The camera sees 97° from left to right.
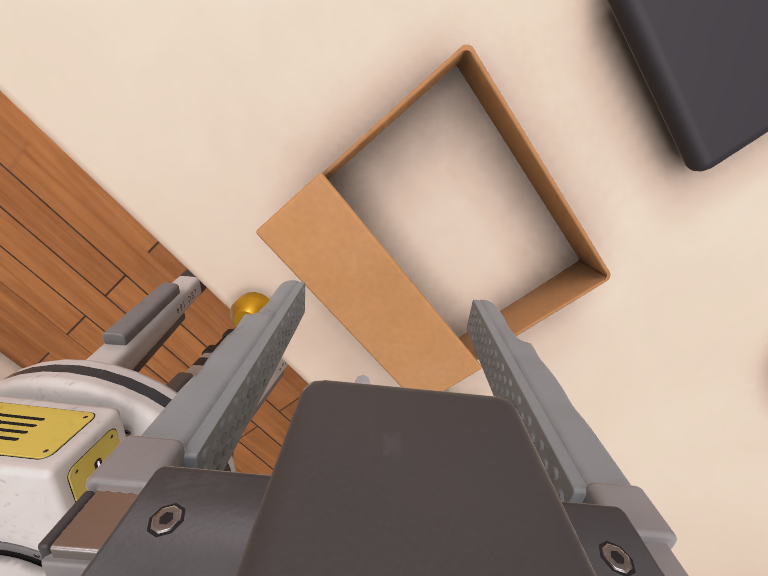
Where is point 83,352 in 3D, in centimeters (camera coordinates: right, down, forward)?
(-116.9, 25.1, 133.0)

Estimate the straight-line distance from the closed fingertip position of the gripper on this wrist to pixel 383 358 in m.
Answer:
0.10

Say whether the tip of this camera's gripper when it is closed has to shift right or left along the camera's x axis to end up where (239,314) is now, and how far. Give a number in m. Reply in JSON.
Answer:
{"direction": "left", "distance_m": 0.121}

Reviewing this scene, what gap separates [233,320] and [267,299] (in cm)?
3.2

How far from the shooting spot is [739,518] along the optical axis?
37.8 centimetres

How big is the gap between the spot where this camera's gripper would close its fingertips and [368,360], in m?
0.16

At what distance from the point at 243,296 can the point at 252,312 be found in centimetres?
1.9

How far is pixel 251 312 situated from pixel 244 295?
0.02 m

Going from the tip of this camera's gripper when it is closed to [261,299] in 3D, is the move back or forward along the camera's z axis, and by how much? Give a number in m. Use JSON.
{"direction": "forward", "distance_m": 0.123}

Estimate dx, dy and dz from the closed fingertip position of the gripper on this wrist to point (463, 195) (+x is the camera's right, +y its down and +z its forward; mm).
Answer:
(59, -79, 92)

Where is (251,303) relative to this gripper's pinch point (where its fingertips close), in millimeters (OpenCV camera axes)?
(-112, 4, 116)

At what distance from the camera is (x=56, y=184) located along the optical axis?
3.574ft

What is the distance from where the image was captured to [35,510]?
0.29 meters

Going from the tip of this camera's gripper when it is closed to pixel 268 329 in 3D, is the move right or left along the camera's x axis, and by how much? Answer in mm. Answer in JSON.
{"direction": "left", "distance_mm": 43}

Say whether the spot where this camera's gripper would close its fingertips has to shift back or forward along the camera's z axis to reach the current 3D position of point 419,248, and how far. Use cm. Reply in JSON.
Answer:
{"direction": "forward", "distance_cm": 10.9}

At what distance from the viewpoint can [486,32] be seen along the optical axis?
0.22 m

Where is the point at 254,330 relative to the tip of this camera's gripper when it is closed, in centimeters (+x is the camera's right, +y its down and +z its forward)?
(-4.7, 0.6, -5.0)

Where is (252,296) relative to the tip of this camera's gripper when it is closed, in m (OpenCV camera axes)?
(-0.113, -0.002, 0.121)

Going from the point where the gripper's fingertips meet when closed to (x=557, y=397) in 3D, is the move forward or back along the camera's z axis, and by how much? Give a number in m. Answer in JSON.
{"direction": "back", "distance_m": 0.066}

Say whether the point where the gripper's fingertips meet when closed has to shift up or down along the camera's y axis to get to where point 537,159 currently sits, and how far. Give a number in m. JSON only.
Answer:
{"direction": "up", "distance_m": 0.088}
